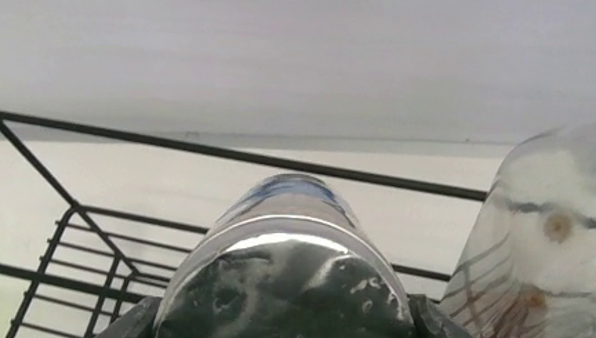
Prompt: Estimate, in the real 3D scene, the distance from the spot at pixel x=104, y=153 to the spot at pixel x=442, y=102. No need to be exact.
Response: 33 cm.

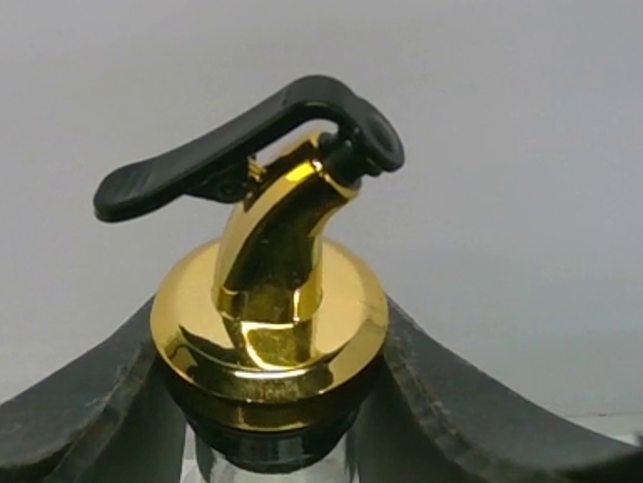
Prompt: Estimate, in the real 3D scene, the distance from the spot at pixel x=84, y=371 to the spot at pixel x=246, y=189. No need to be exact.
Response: 3 cm.

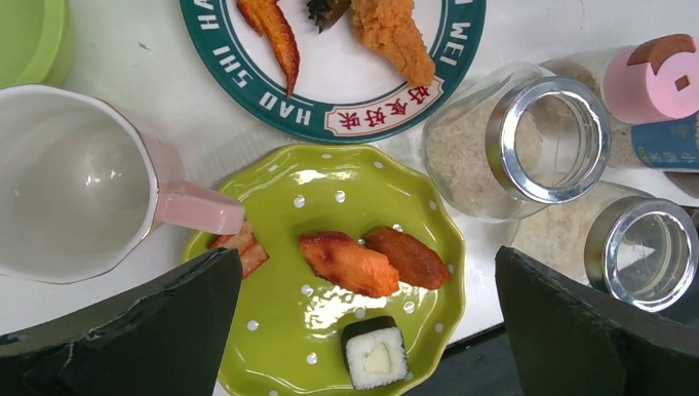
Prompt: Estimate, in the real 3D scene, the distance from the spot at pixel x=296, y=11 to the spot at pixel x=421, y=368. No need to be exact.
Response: 26 cm.

